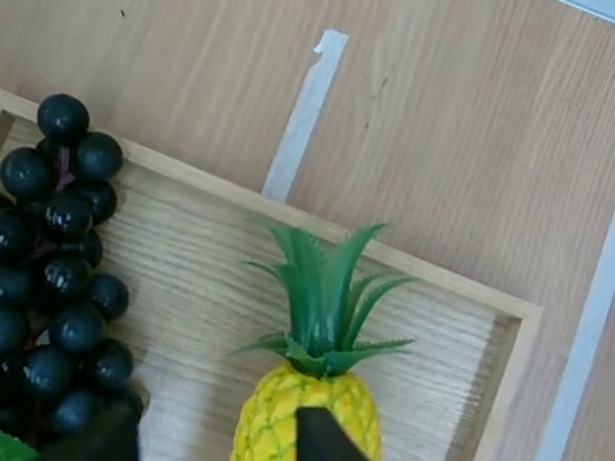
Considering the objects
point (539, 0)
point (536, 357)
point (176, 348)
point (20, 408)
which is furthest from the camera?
point (539, 0)

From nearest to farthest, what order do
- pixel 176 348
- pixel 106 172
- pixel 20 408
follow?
pixel 20 408 < pixel 106 172 < pixel 176 348

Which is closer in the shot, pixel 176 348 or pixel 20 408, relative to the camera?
pixel 20 408

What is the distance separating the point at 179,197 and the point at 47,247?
0.203 ft

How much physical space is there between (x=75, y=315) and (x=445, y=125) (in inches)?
7.52

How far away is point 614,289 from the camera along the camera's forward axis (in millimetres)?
306

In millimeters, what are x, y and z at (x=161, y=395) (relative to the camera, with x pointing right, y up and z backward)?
(-65, -74, -276)

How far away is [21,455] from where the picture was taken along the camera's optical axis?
0.218 meters

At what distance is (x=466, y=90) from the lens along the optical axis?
1.028 ft

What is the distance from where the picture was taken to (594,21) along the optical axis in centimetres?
32.2

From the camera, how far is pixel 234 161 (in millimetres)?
300

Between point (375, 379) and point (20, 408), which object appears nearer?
point (20, 408)

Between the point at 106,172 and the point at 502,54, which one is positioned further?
the point at 502,54

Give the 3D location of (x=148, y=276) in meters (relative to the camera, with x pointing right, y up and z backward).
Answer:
(-0.072, -0.021, -0.282)

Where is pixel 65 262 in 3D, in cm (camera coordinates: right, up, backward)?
(-9.6, -1.3, -24.5)

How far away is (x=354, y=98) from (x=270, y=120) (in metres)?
0.042

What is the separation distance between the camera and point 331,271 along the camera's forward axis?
0.243m

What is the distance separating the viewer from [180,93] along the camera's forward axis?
0.303 meters

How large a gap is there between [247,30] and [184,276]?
0.406 feet

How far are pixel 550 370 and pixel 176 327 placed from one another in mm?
177

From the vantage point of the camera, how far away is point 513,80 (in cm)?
31.6

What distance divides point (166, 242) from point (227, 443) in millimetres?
95

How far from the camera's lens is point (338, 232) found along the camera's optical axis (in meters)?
0.276
